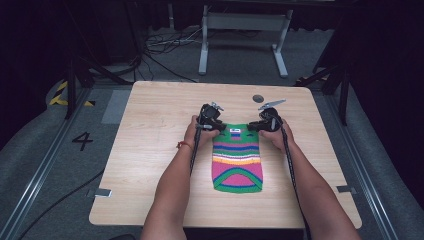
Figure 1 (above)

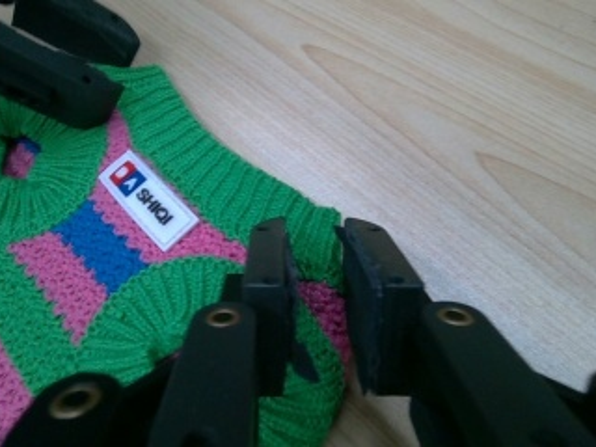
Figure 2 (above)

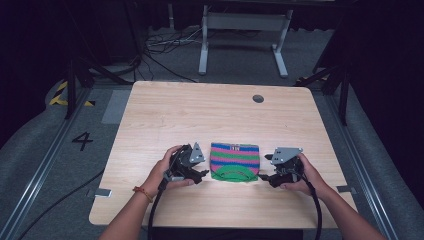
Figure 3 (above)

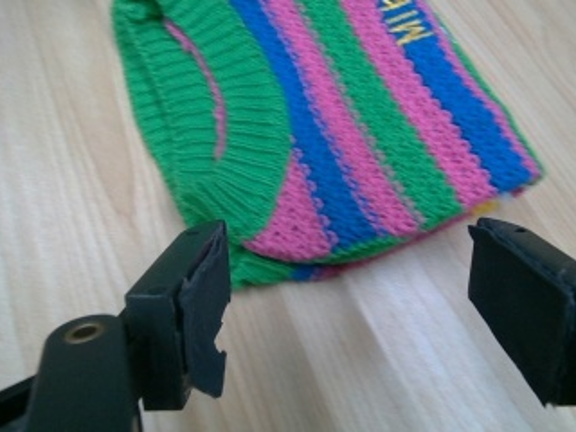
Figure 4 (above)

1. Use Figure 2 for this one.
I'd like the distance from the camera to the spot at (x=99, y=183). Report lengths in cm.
About 12.9 cm
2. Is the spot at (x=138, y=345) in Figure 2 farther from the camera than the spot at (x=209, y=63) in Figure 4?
No
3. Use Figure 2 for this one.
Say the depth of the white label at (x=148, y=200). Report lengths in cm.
About 12.4 cm
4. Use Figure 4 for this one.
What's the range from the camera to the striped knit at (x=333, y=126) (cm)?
About 14.1 cm
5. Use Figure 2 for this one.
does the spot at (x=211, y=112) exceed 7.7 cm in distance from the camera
Yes
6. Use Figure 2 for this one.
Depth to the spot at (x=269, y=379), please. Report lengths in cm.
About 7.1 cm
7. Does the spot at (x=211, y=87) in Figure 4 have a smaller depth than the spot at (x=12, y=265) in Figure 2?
No
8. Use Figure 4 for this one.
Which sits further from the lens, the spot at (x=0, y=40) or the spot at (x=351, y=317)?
The spot at (x=0, y=40)
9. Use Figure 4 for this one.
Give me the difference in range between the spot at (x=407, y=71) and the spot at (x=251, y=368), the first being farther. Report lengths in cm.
About 2.1 cm
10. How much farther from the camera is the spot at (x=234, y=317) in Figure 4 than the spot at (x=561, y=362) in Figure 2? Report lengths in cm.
3.0 cm
